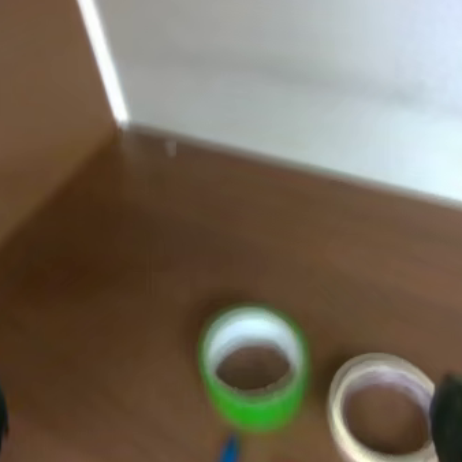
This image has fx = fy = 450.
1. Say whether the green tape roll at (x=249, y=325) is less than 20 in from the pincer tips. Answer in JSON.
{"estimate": true}
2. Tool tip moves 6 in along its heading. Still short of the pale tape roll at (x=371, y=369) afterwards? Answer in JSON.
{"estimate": true}
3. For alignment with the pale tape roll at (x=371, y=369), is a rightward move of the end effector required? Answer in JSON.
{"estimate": true}
